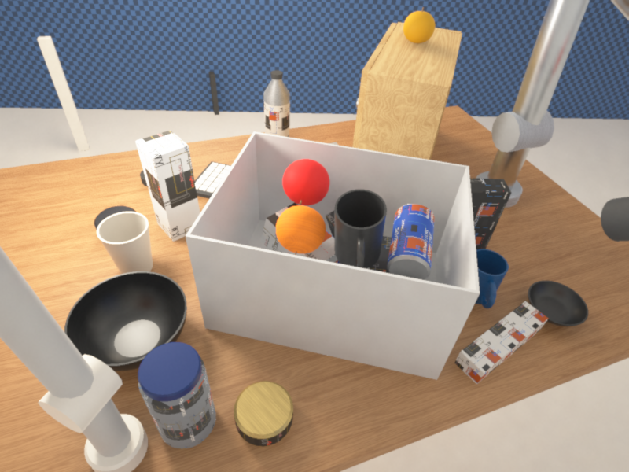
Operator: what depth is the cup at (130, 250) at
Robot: Approx. 75.6 cm
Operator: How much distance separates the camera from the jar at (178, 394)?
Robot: Approx. 50.0 cm
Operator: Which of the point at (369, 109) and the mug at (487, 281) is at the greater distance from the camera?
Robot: The point at (369, 109)
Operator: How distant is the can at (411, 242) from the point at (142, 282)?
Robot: Approx. 46.4 cm
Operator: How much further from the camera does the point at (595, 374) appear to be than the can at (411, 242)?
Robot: Approx. 109.5 cm
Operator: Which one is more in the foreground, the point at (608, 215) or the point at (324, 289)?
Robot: The point at (324, 289)
